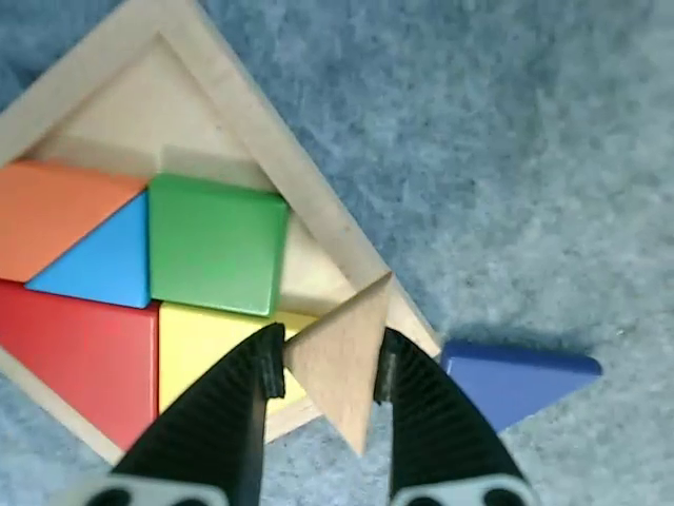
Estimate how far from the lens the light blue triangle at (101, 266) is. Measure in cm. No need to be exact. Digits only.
13
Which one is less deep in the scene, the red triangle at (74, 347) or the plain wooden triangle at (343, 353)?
plain wooden triangle
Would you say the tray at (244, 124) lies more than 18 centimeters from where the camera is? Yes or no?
No.
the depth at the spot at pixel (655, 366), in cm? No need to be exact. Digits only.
15
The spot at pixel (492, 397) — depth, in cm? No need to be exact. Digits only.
15
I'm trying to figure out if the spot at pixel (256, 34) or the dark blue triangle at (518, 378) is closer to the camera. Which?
spot at pixel (256, 34)
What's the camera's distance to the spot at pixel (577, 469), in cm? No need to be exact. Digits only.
17
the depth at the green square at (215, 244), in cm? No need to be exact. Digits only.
13
